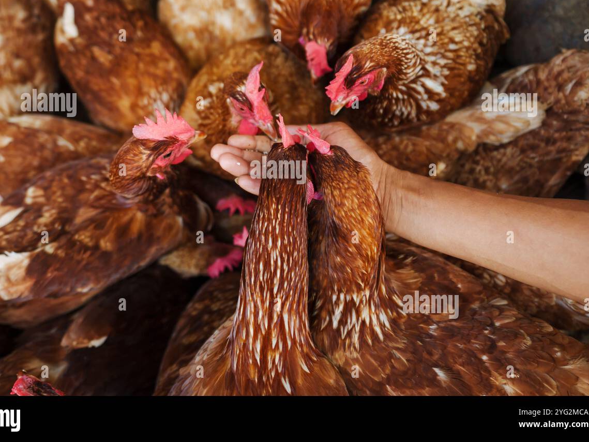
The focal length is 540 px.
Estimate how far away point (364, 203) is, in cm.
43.5
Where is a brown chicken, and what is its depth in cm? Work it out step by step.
Position in the image: (267, 307)
Edge pixels: (253, 394), (291, 137)
Apparent size = sqrt((291 - 253)^2 + (394 - 137)^2) = 260 px
Physical size ≈ 21.0 cm
Distance from the camera = focal length * physical size / apparent size = 540 * 21.0 / 260 = 43.6 cm
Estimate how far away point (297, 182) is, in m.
0.431
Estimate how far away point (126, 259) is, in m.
0.592
